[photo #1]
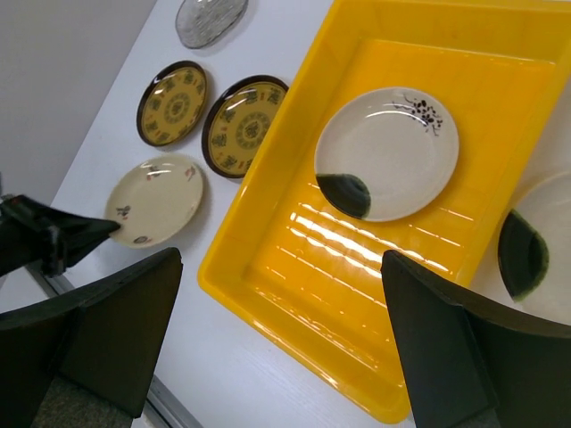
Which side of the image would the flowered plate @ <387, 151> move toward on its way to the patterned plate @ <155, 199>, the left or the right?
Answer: Left
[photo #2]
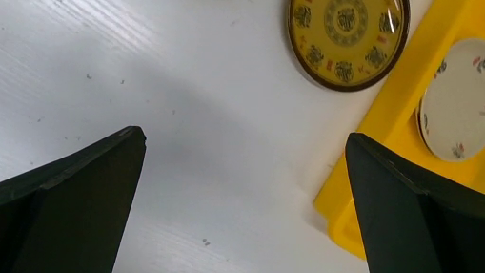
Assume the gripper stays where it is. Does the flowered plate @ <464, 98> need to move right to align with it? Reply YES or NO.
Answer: NO
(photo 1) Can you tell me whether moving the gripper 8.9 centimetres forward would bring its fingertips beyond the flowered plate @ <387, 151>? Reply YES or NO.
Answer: NO
